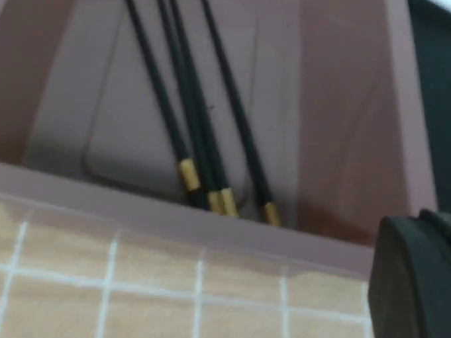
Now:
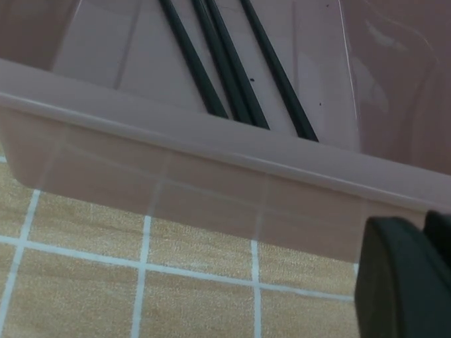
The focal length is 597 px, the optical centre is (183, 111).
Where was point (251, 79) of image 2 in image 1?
[211, 107]
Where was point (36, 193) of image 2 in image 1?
[24, 224]
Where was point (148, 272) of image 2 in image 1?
[111, 292]
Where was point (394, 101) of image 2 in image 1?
[328, 135]
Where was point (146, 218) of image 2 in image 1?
[113, 243]
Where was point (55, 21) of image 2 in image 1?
[40, 66]
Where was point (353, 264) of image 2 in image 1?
[279, 278]
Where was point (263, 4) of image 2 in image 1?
[230, 27]
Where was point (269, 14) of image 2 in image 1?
[235, 37]
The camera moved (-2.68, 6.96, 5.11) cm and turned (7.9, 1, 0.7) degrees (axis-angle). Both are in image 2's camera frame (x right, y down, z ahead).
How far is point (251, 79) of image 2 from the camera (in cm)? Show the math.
Match in image 1: (211, 107)
Lens distortion: small
With the camera's turn undone = (211, 107) rotated by (-7.9, -1, -0.7) degrees = (201, 189)
Parallax in y = 189 − 79 = 110 px
Pixels from centre = 189 − 111 = 78 px
Depth = (focal length × move down − pixels from centre × move ahead) / parallax = (597 × 6.96 − 78 × 5.11) / 110 = (4155.12 − 398.58) / 110 = 3756.54 / 110 = 34.2 cm
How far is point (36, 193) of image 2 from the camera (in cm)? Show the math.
Match in image 1: (24, 224)
Lens distortion: small
With the camera's turn undone = (24, 224) rotated by (-7.9, -1, -0.7) degrees = (9, 315)
Parallax in y = 315 − 193 = 122 px
Pixels from centre = 315 − 111 = 204 px
Depth = (focal length × move down − pixels from centre × move ahead) / parallax = (597 × 6.96 − 204 × 5.11) / 122 = (4155.12 − 1042.44) / 122 = 3112.68 / 122 = 25.5 cm
